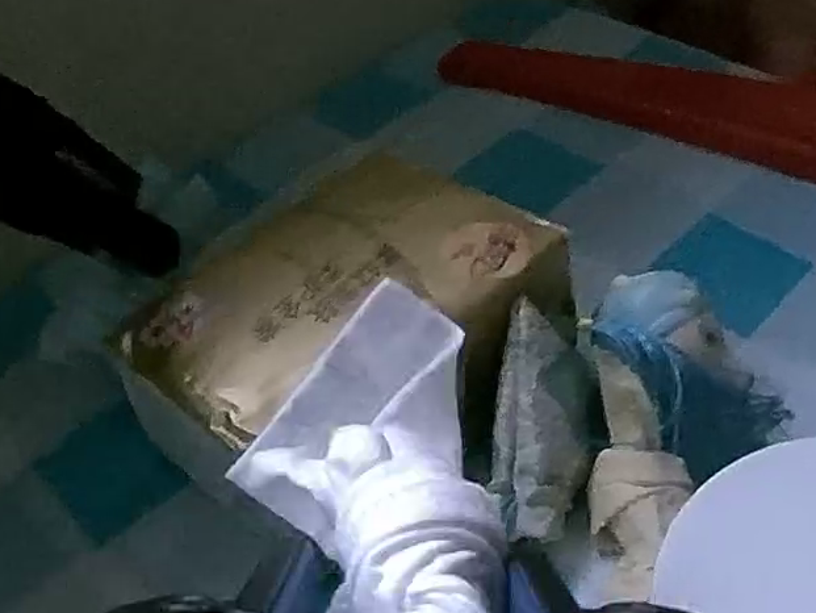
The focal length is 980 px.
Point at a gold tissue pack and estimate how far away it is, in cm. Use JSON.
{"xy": [354, 259], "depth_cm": 31.8}
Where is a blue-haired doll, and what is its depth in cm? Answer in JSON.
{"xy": [656, 397], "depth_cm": 29.5}
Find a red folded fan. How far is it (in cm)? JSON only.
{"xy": [722, 115], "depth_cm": 43.8}
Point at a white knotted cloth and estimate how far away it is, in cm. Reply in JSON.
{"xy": [406, 555], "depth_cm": 14.7}
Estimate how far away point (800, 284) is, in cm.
37.1
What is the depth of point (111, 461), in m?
0.35
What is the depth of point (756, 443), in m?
0.31
